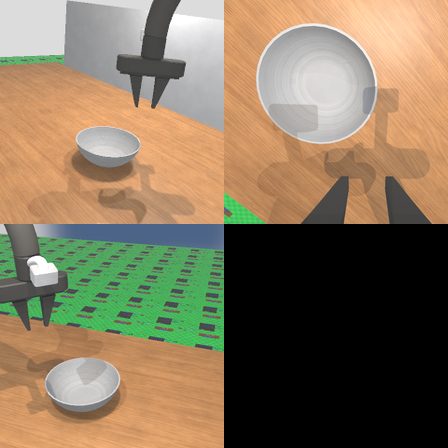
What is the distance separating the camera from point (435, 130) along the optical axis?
0.283 meters

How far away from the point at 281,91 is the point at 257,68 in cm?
4.6

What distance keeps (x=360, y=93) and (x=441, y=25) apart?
0.155m

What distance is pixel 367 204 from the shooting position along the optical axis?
34.5cm

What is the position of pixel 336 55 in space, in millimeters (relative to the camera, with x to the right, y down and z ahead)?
(3, -83, 268)

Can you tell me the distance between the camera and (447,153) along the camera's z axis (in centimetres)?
29.0

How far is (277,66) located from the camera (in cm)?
26.8

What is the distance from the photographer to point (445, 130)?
0.916 feet

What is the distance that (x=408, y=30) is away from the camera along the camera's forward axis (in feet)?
0.818

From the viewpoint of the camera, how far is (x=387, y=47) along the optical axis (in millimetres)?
261

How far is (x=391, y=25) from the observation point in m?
0.252

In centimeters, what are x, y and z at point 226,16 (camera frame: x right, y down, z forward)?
(-15.3, -13.7, 29.0)

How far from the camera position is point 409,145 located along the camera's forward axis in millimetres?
298

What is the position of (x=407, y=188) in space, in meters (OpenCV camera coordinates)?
(0.136, 0.145, 0.322)
